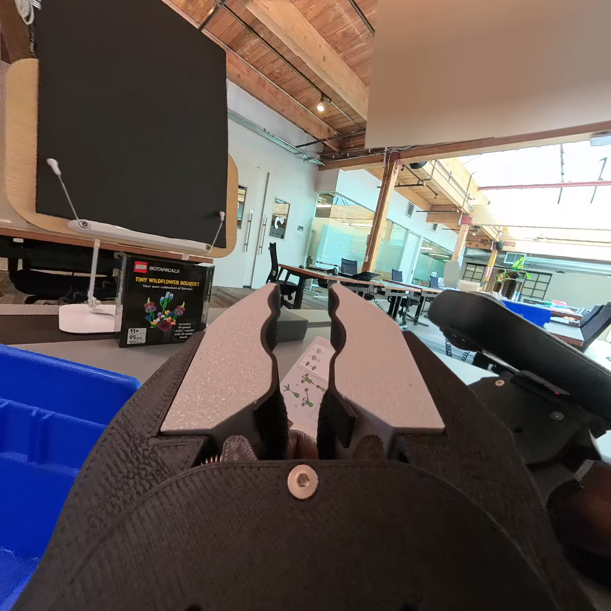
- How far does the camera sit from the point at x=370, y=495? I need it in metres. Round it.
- 0.05 metres.
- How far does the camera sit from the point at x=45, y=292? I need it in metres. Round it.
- 1.41 metres.
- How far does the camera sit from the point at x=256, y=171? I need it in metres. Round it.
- 4.94 metres.
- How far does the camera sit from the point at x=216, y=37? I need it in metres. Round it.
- 3.38 metres.
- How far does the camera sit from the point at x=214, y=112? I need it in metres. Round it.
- 0.54 metres.
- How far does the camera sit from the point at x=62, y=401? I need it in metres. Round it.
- 0.13 metres.
